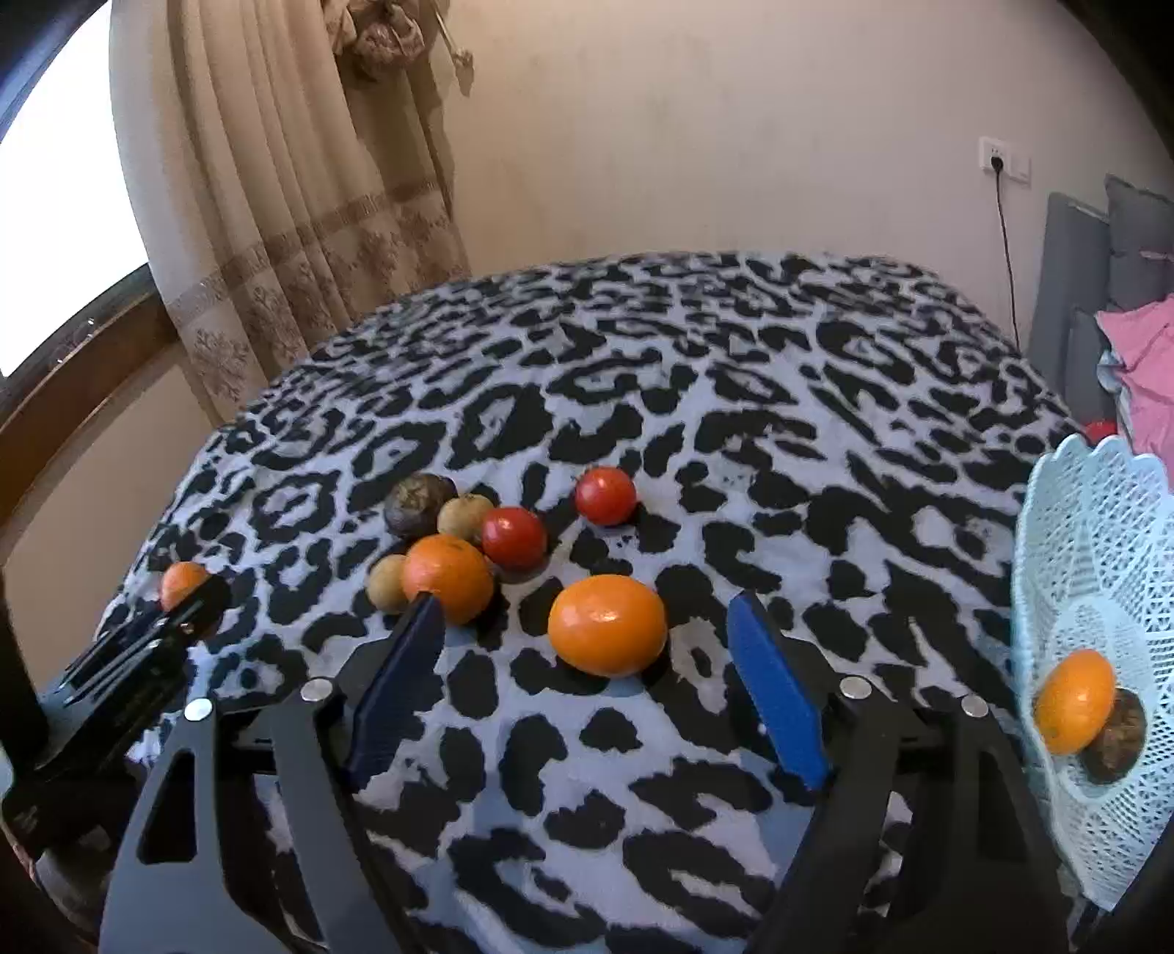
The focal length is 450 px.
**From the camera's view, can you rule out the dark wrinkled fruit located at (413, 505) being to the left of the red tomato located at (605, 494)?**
no

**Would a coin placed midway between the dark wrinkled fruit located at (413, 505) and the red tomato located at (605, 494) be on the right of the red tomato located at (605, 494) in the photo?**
no

